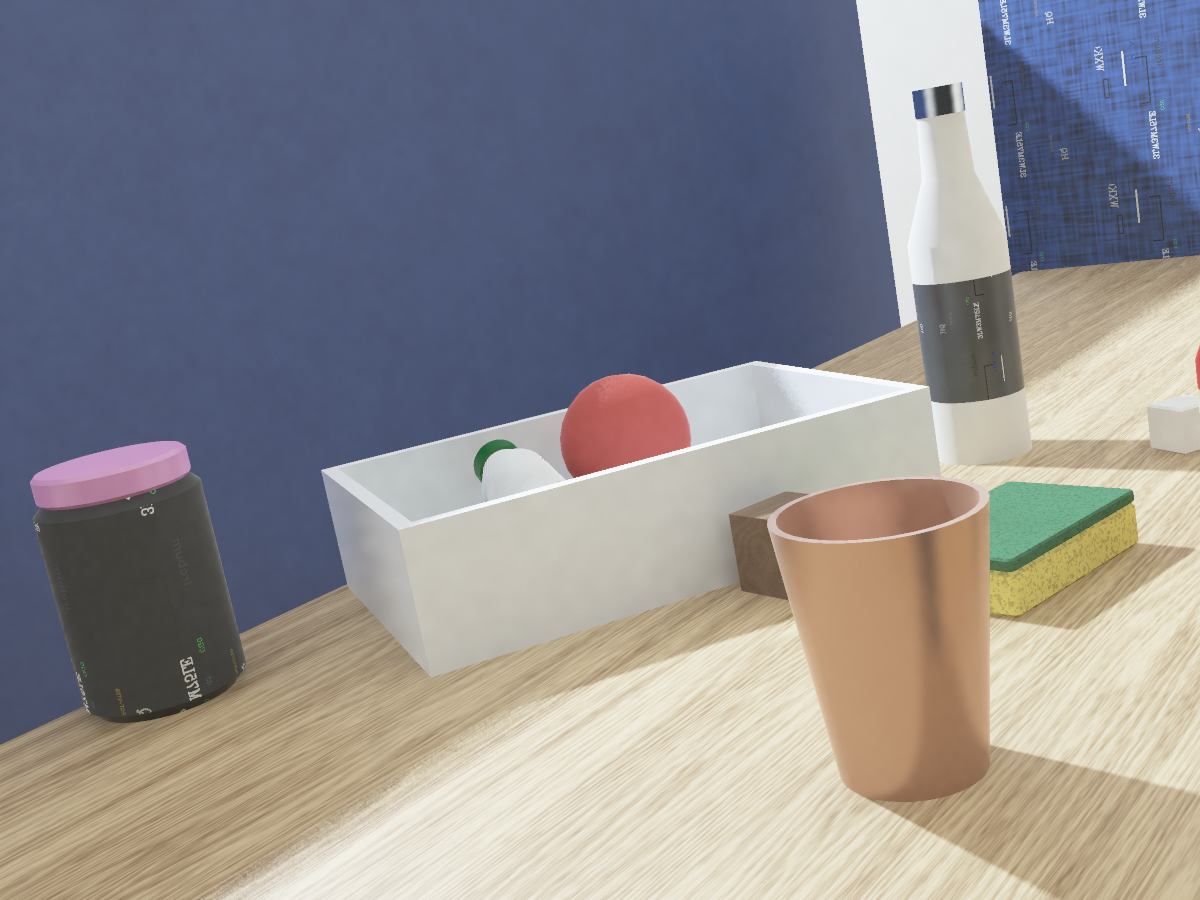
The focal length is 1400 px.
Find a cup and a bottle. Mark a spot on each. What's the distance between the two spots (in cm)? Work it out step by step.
Cup: pixel (895, 628), depth ≈ 45.0 cm
Bottle: pixel (964, 295), depth ≈ 84.7 cm
Gap across the image ≈ 19.7 cm
Depth gap = 84.7 − 45.0 = 39.7 cm
Total distance = √(gap across the image² + depth gap²) = √(19.7² + 39.7²) = 44.3 cm
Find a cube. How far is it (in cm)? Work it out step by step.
Position in the image: (1175, 425)
Opposite edges: (1173, 398), (1173, 452)
Apparent size = 452 − 398 = 54 px
Physical size ≈ 3.1 cm
Distance from the camera = focal length × physical size / apparent size = 1400 × 3.1 / 54 = 80.4 cm
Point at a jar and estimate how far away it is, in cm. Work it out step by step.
Position in the image: (137, 581)
Opposite edges: (104, 451), (170, 714)
Apparent size = √((170 − 104)² + (714 − 451)²) = 271 px
Physical size ≈ 13.5 cm
Distance from the camera = focal length × physical size / apparent size = 1400 × 13.5 / 271 = 69.7 cm
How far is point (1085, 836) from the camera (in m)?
0.431
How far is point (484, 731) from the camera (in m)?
0.598
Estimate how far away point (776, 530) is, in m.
0.471
